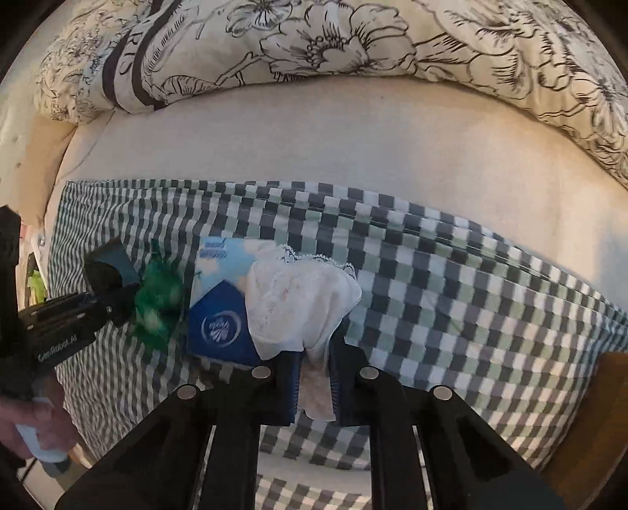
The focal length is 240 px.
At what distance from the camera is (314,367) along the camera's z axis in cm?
10.4

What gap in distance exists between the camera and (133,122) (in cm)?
21.9

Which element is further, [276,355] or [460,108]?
[460,108]

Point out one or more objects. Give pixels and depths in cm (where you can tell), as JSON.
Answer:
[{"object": "blue tissue pack", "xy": [219, 306], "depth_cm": 12.2}, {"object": "white cloth", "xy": [302, 306], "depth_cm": 9.6}, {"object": "floral duvet", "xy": [314, 42]}]

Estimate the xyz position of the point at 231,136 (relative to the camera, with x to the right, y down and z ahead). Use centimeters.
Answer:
(-6.5, -10.4, 16.9)

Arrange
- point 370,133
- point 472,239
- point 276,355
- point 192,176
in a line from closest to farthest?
1. point 276,355
2. point 472,239
3. point 370,133
4. point 192,176

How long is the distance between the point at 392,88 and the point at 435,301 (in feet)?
0.510

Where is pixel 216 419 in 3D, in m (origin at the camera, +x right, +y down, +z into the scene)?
(-0.031, 0.050, 0.062)

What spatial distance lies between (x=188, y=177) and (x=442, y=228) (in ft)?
0.627

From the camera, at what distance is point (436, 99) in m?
0.134

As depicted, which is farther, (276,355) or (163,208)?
(163,208)

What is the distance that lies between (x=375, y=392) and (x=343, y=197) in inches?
4.27

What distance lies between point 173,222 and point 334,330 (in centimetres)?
15.4

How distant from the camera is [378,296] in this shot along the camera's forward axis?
0.129 m

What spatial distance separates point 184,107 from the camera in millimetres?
193

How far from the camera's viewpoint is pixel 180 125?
0.189 metres

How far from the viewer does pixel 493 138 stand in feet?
0.401

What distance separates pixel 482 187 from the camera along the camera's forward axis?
4.73 inches
